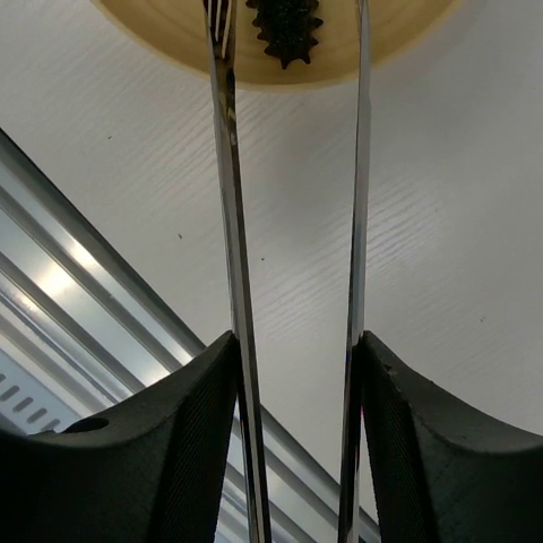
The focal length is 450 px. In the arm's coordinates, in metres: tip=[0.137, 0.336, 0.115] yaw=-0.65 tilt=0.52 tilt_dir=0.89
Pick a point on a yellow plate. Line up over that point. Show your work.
Yellow plate: pixel (167, 25)
Going straight down, the gripper lands at: (295, 246)
Offset right in the image ≈ -0.057 m
Offset up in the image ≈ 0.107 m
Image right, in the arm's axes = (cos(yaw), sin(yaw)) = (cos(-0.65), sin(-0.65)) = (0.796, -0.605)
Image up, in the arm's axes = (-sin(yaw), cos(yaw)) = (0.605, 0.796)
Move = offset right × image right + offset up × image up = -0.057 × (0.796, -0.605) + 0.107 × (0.605, 0.796) = (0.019, 0.120) m
Target = tip + move = (0.137, 0.336) + (0.019, 0.120) = (0.156, 0.456) m
Length of the move = √(0.019² + 0.120²) = 0.121 m
Lined up before moving (within 0.02 m)? 0.121 ≥ 0.02, so no
